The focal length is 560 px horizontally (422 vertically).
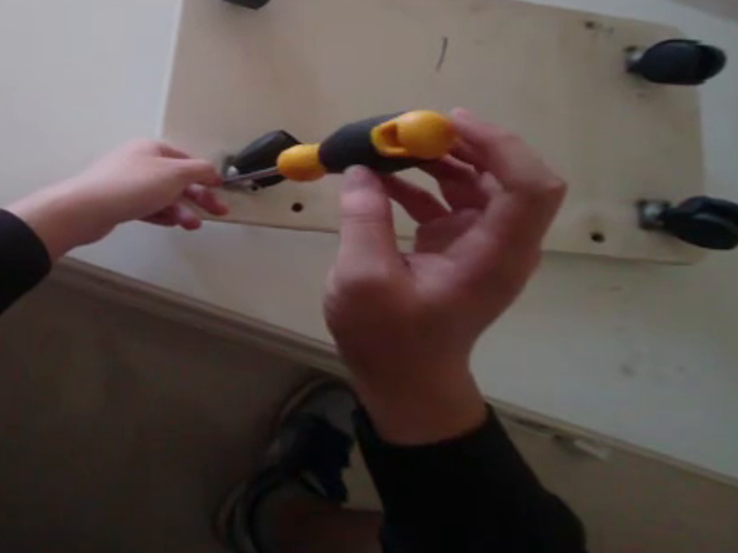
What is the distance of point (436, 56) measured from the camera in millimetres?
468

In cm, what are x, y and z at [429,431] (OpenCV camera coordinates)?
(1.8, 7.4, 26.9)

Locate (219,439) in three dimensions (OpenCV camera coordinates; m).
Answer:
(-0.212, 0.298, 0.883)

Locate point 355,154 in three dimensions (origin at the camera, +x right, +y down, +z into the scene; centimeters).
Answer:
(-0.2, -6.6, 24.4)

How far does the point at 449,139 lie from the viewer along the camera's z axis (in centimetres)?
22.4

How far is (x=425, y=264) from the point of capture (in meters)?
0.238

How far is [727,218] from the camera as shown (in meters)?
0.545

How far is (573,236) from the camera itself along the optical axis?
0.553 meters

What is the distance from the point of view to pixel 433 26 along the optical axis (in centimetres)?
46.5

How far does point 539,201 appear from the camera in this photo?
0.211 meters

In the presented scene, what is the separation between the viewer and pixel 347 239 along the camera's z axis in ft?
0.772

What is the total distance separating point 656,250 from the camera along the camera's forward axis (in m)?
0.593
